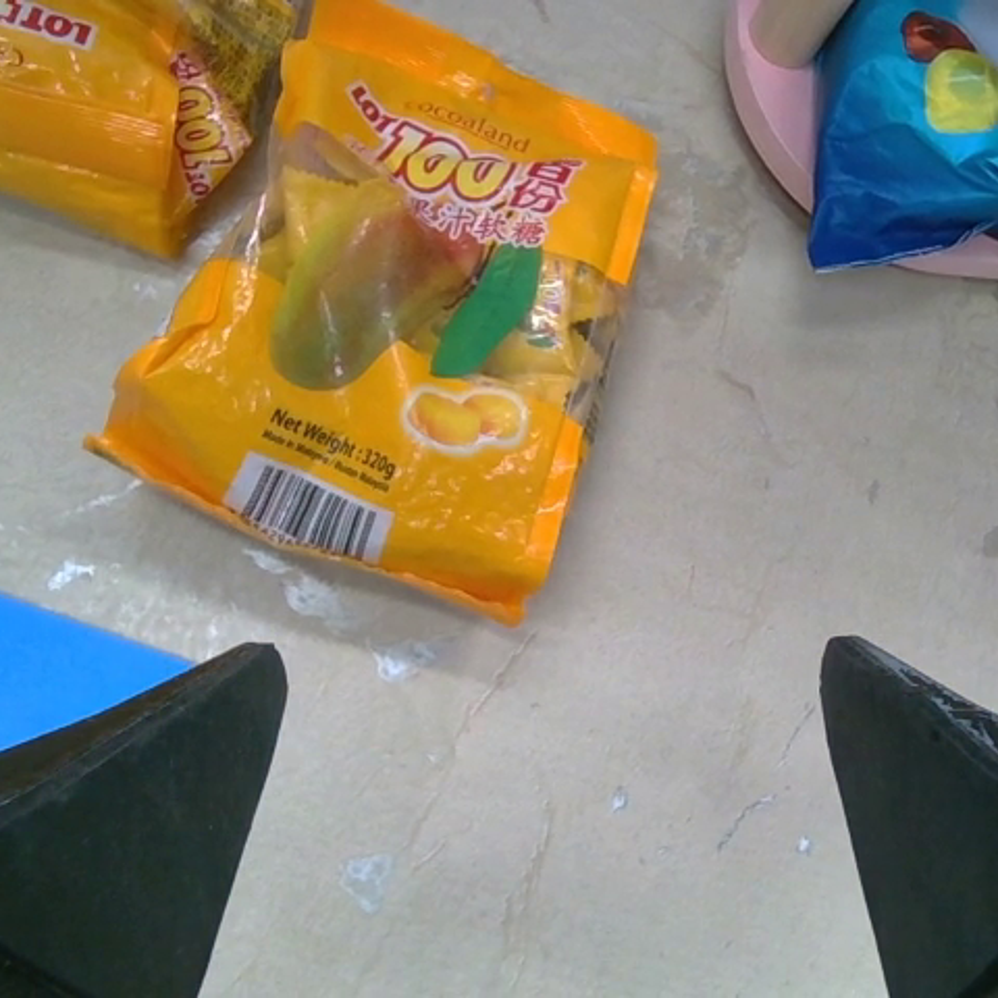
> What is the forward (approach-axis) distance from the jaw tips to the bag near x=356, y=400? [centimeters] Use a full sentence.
Measured along the approach axis, the fingertips are short of the bag near x=356, y=400 by 10.7 cm.
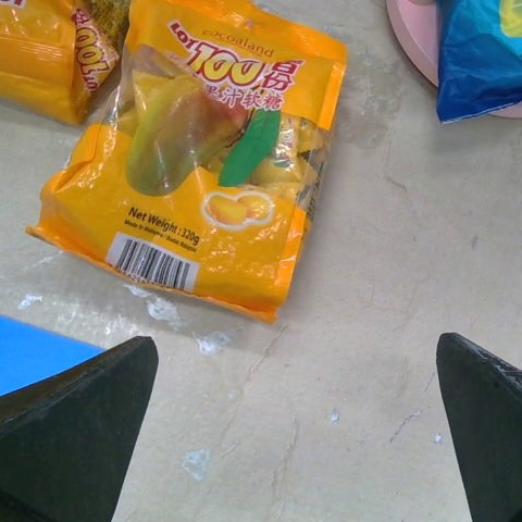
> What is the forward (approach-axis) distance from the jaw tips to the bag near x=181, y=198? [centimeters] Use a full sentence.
Measured along the approach axis, the fingertips are short of the bag near x=181, y=198 by 9.8 cm.
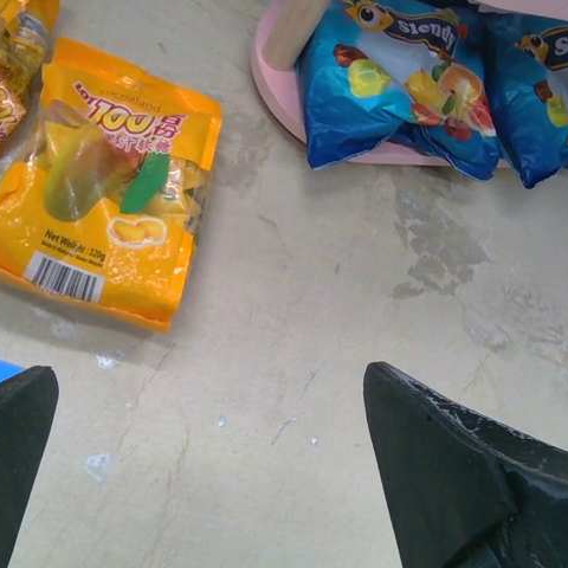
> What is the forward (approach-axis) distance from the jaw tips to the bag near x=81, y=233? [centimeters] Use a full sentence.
Measured along the approach axis, the fingertips are short of the bag near x=81, y=233 by 14.4 cm.
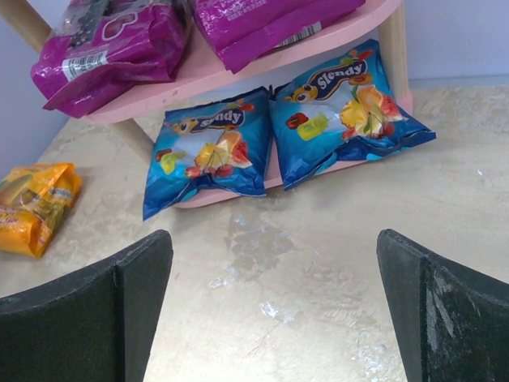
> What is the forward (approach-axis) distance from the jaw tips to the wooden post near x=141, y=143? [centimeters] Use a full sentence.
Measured along the approach axis, the fingertips are short of the wooden post near x=141, y=143 by 29.0 cm.
